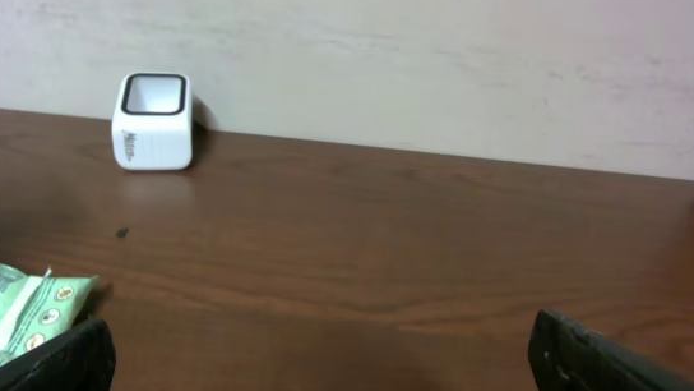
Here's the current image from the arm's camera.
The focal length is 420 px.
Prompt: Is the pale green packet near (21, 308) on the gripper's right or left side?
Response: Left.

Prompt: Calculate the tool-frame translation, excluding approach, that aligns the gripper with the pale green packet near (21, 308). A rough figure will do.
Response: Left by 19 centimeters and down by 10 centimeters.

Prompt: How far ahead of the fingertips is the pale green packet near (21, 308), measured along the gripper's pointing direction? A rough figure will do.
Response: Approx. 14 centimeters.

